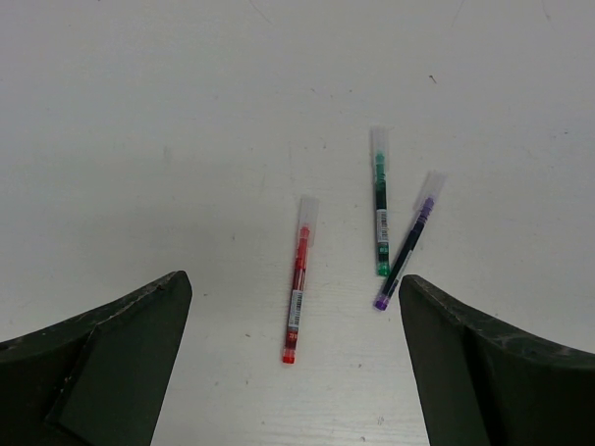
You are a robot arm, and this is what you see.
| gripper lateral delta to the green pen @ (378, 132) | Right: 7.2 cm |
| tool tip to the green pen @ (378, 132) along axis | 23.2 cm |
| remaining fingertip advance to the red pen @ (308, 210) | 15.5 cm |
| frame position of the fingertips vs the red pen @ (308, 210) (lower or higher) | Lower |
